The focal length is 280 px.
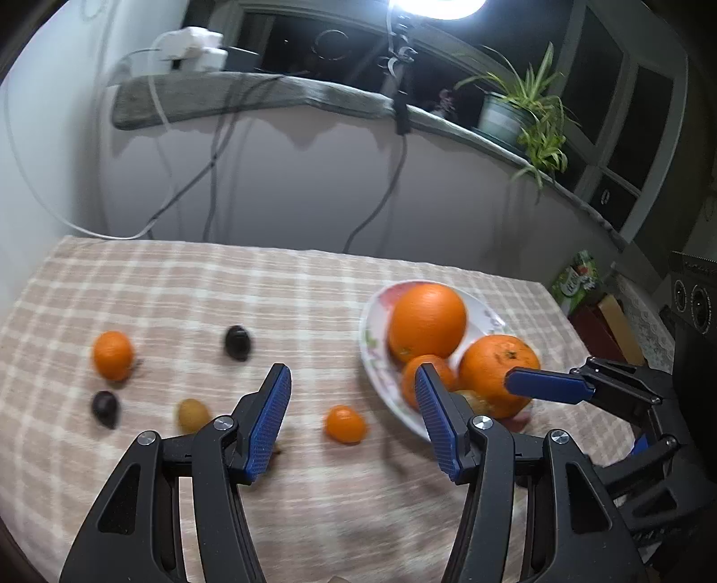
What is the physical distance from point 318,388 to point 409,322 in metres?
0.084

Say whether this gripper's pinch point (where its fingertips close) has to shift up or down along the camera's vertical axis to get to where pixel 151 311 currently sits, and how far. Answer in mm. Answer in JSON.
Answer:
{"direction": "up", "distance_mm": 23}

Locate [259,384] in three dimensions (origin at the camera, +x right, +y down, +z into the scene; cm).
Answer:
(-6.8, 6.3, 18.6)

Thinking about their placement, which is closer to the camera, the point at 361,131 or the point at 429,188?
the point at 361,131

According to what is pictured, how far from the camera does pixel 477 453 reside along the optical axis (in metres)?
0.067

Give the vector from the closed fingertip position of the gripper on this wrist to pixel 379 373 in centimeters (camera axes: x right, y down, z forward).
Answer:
(1.8, 1.7, 5.4)

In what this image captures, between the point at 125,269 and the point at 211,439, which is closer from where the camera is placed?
the point at 211,439

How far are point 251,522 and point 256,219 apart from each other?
16.75 inches

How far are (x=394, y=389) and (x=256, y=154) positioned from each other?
1.211 ft

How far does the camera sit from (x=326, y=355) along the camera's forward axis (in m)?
0.222

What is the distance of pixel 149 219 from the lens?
1.207ft

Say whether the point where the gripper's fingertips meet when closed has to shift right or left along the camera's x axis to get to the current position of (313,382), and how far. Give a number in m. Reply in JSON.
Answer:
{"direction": "left", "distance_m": 0.030}

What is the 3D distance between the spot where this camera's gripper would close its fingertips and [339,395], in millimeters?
79

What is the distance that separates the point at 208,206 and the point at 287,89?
0.225m

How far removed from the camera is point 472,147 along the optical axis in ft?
1.314

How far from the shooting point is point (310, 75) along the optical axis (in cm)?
32.2

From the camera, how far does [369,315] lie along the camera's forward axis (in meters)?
0.223

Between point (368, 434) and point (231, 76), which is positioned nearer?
point (368, 434)

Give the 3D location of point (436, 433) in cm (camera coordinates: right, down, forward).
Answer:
(3.0, 4.8, 8.6)

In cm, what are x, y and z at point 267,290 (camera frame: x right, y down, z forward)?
(-8.2, -0.7, 25.6)

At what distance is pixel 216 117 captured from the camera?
11.59 inches

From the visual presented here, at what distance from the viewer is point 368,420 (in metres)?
0.189

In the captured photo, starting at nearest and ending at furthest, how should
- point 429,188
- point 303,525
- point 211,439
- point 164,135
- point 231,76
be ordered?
point 211,439, point 303,525, point 231,76, point 164,135, point 429,188

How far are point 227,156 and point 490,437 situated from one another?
44.1cm

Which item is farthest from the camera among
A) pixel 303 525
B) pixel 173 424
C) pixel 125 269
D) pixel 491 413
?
pixel 125 269

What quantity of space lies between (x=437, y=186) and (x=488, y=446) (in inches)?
18.56

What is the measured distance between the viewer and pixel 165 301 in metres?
0.207
